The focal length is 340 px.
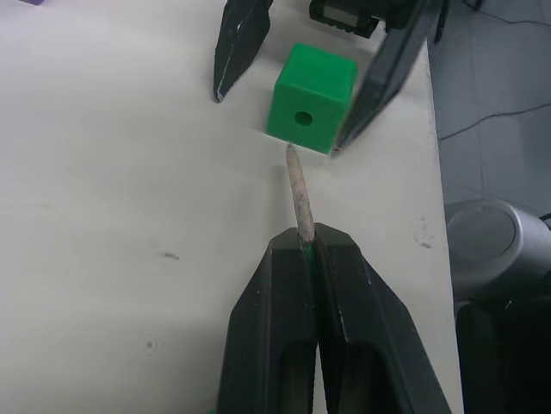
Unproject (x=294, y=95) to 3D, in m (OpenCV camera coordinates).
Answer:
(0.008, -0.043, 0.134)

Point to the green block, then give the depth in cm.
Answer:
(312, 99), 13.3 cm

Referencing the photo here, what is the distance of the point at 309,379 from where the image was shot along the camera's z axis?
6.1 cm

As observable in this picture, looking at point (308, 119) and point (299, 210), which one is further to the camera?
point (308, 119)

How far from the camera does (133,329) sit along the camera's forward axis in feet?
0.345

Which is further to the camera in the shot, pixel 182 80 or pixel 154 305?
pixel 182 80

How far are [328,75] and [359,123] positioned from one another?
23 mm

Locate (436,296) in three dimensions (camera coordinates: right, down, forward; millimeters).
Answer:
(62, 35, 128)

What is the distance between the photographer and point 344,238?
0.265 ft

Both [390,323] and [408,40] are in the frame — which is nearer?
[390,323]

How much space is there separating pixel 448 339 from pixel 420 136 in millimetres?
96

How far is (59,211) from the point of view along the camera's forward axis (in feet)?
0.398

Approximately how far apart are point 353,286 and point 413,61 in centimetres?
11.6

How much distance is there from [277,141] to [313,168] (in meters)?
0.021

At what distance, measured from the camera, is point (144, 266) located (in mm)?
115

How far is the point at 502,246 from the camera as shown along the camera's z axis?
0.299 m

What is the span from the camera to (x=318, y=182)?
5.70 inches

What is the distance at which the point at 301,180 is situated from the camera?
0.384 ft
